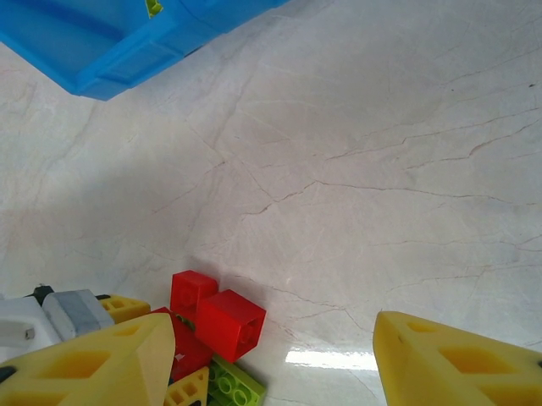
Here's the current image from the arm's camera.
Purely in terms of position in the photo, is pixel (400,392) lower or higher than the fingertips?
Lower
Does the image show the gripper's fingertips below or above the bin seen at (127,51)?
Below
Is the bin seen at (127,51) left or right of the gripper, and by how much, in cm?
Left 10.5 cm
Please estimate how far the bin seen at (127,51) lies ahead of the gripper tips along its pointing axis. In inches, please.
7.8 in
